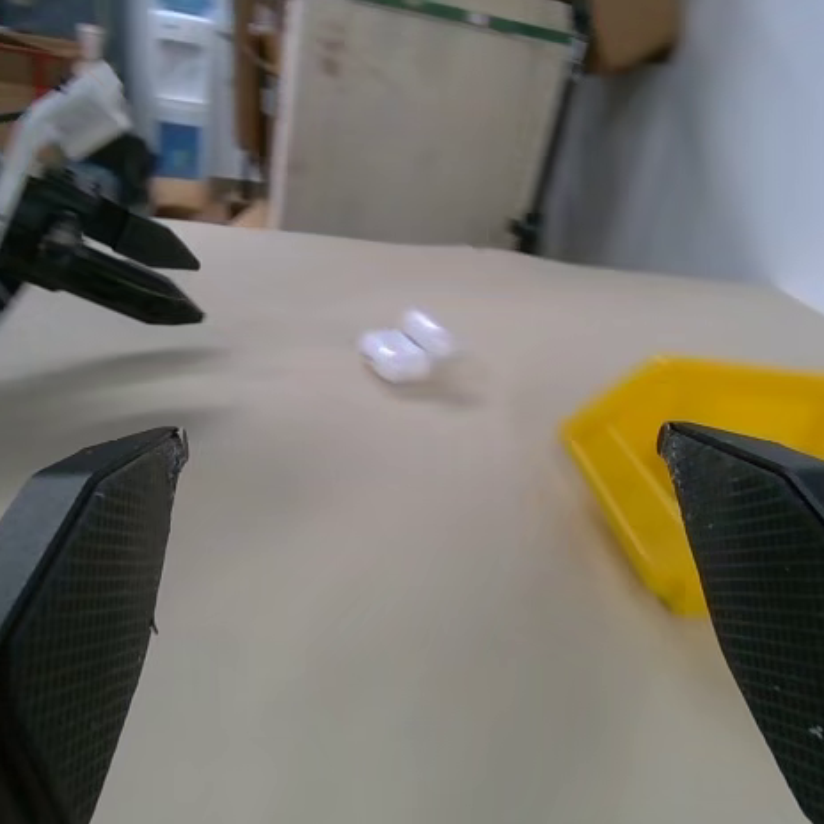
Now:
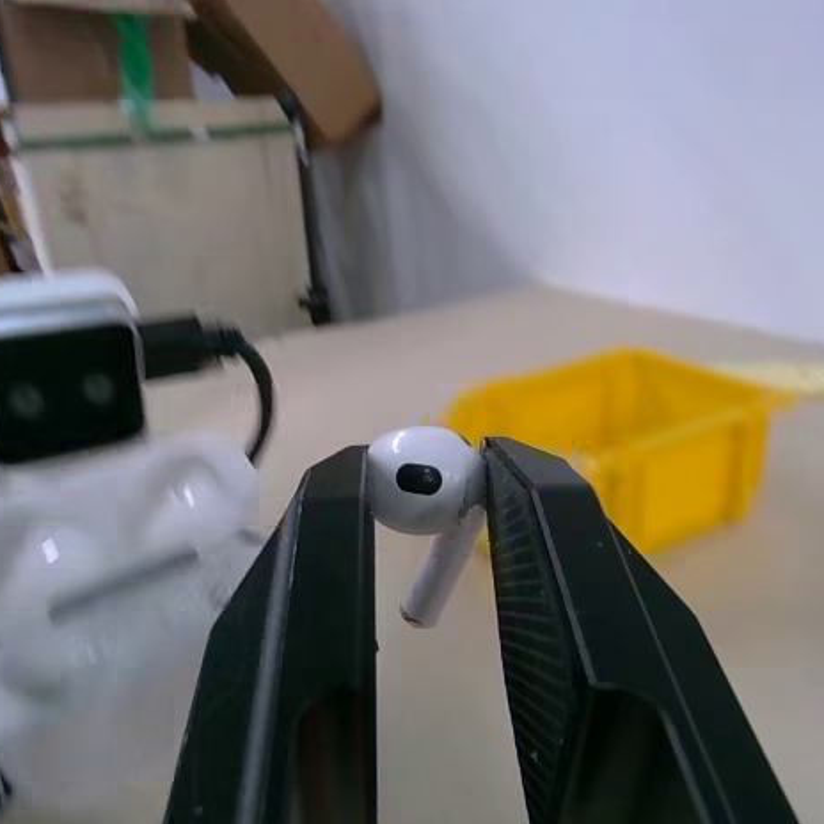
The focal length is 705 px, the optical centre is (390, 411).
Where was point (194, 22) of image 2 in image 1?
out of view
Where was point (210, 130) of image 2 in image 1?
[487, 17]
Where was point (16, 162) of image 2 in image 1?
[293, 0]
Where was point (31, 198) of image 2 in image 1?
[295, 37]
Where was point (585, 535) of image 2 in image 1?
on the gripper
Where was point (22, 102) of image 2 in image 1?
out of view
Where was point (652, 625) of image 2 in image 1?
on the gripper
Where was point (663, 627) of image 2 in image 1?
on the gripper
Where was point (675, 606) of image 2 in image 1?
on the gripper
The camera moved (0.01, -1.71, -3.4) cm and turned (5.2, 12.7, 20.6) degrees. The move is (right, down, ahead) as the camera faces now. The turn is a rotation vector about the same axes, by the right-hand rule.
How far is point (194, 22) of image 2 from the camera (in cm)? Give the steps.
In image 1: out of view, so can't triangulate
Estimated depth ~ 103.9 cm
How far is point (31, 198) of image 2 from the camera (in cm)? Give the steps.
In image 1: (295, 37)
Lens distortion: small
Without the rotation = (295, 37) rotated by (-5.2, -12.7, -20.6) degrees = (17, 176)
Disparity in y = 176 - 198 = -22 px
Pixels from centre = 176 - 411 = -235 px
Depth = (focal length * move down - pixels from centre * move ahead) / disparity = (705 * (-1.71) - (-235) * (-3.4)) / (-22) = (-1205.55 - 799) / (-22) = -2004.55 / (-22) = 91.1 cm
